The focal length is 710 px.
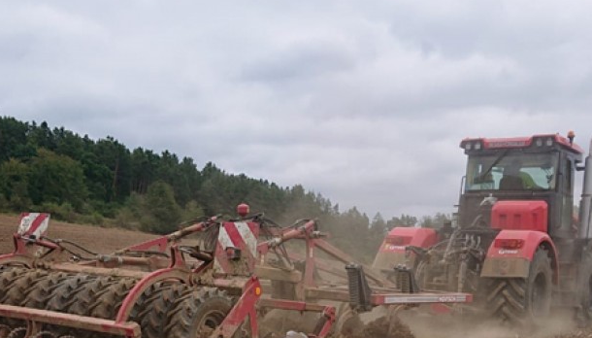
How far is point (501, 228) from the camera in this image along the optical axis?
10.5 meters

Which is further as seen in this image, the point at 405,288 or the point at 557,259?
the point at 557,259

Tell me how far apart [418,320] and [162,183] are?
24.9 meters

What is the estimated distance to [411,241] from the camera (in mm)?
10406

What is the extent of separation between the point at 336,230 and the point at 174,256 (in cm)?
932

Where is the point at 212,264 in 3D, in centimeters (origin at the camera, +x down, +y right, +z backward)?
(85, -74, -634)

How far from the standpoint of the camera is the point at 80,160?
156 feet

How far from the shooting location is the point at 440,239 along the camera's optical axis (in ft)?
35.6

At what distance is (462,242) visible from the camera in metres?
10.1

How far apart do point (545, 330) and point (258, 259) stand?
17.0ft

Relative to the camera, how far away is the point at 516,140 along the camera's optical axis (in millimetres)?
10883

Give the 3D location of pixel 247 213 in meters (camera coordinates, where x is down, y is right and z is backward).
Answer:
(0.48, -0.52, -7.74)

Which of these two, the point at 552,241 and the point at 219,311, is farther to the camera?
the point at 552,241

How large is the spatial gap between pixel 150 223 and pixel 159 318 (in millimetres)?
26534

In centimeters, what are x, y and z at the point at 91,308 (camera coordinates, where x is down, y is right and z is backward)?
(115, -169, -592)

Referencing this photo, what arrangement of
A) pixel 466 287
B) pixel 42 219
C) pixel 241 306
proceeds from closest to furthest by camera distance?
pixel 241 306
pixel 42 219
pixel 466 287

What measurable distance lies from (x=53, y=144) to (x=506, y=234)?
45564 millimetres

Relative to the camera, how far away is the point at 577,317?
1144 centimetres

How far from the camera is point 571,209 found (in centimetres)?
1136

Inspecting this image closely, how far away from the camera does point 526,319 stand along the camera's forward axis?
9.30 m

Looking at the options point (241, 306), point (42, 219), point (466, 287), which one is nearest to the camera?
point (241, 306)

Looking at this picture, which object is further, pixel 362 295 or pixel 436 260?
pixel 436 260

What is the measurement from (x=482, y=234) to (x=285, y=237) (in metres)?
4.21
